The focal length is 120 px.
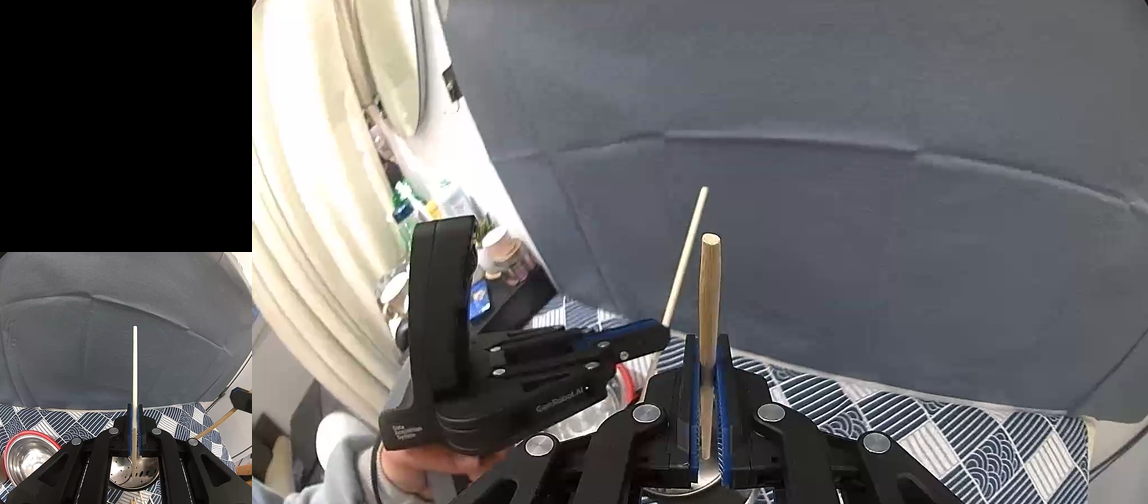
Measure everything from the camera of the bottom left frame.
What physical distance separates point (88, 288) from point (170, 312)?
0.153m

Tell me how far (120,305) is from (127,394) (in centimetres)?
24.0

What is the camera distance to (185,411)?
47.7 centimetres

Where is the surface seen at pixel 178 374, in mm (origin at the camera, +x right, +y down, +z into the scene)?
(160, -9, 338)

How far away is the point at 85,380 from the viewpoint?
26.8 centimetres

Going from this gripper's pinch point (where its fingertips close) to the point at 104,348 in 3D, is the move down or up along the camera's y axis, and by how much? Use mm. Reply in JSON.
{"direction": "up", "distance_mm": 91}

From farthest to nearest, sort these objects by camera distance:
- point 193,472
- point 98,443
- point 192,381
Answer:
1. point 192,381
2. point 98,443
3. point 193,472

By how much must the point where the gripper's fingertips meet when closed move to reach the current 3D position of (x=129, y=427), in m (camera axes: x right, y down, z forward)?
(-0.006, 0.003, -0.044)

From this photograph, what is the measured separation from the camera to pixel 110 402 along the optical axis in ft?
1.161

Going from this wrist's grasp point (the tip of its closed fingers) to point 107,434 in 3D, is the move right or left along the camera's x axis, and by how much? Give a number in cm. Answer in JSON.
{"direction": "left", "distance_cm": 2.2}

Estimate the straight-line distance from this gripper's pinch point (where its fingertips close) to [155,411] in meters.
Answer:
0.343

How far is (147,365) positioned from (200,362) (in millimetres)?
192

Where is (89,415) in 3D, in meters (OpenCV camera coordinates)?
(-0.115, 0.119, 0.351)

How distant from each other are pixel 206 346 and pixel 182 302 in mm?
164

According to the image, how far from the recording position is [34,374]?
215 mm

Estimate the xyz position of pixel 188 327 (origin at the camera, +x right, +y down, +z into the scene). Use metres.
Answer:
(0.139, -0.115, 0.224)

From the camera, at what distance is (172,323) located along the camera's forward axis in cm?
21.2

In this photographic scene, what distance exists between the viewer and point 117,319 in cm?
18.5

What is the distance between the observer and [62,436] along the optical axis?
0.270m

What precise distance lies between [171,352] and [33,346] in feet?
0.996

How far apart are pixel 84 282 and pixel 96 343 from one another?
4.43 inches

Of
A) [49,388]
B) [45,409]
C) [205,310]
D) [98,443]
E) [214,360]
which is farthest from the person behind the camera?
[214,360]

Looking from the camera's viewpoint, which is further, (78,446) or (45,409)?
(45,409)

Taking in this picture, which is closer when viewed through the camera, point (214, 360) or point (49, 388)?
point (49, 388)

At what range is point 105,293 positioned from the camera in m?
0.149

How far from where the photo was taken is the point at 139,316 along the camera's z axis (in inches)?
7.49

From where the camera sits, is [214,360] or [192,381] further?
[192,381]
